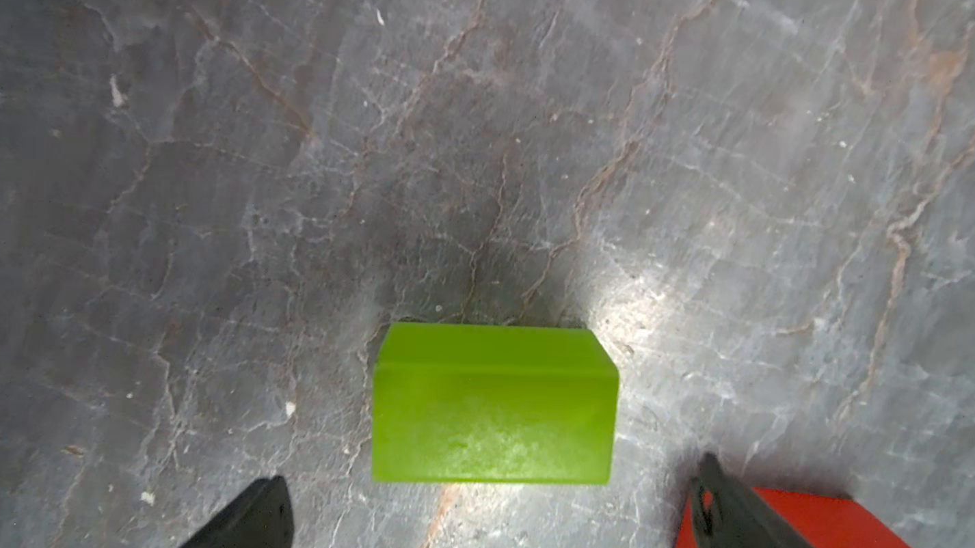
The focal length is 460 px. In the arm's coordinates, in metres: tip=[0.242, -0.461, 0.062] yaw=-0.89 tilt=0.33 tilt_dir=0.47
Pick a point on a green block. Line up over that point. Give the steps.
Green block: at (492, 401)
Going straight down, the gripper lands at: (482, 457)
Gap right in the picture ≈ 0.003 m
Gap up in the picture ≈ 0.015 m
Picture right, in the arm's axes = (cos(yaw), sin(yaw)) = (cos(-0.89), sin(-0.89)) = (0.629, -0.777)
Picture up, in the arm's axes = (-sin(yaw), cos(yaw)) = (0.777, 0.629)
Move = gap right * picture right + gap up * picture up = 0.003 * (0.629, -0.777) + 0.015 * (0.777, 0.629) = (0.014, 0.007) m
New position = tip + move = (0.242, -0.461) + (0.014, 0.007) = (0.256, -0.454) m
Distance to move = sqrt(0.014^2 + 0.007^2) = 0.016 m
Already lined up (within 0.02 m)? 0.016 < 0.02, so yes
